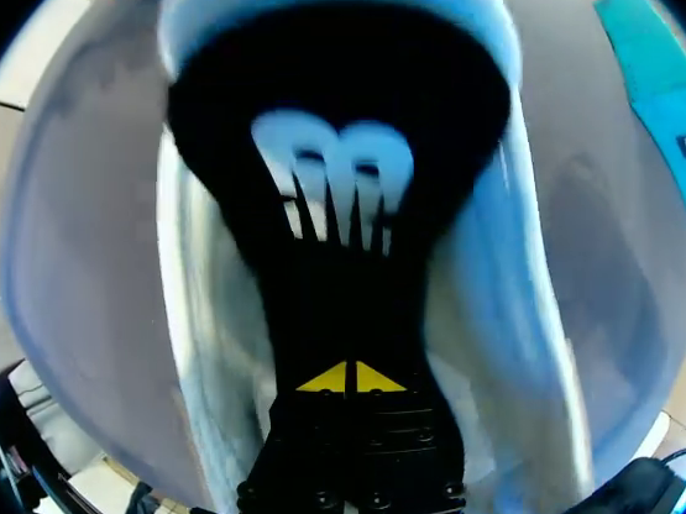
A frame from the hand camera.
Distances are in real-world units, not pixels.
How far is the point at (132, 227) away from the point at (169, 353)?
Answer: About 9 cm.
How distant is the point at (564, 210) from the point at (565, 239)?
Answer: About 2 cm.
Estimate the camera's range to the point at (564, 210).
Answer: About 13 cm.
Looking at this photo, what's the depth of the point at (140, 169)?
Answer: About 13 cm.
Depth to the point at (151, 223), please.
Answer: About 13 cm.
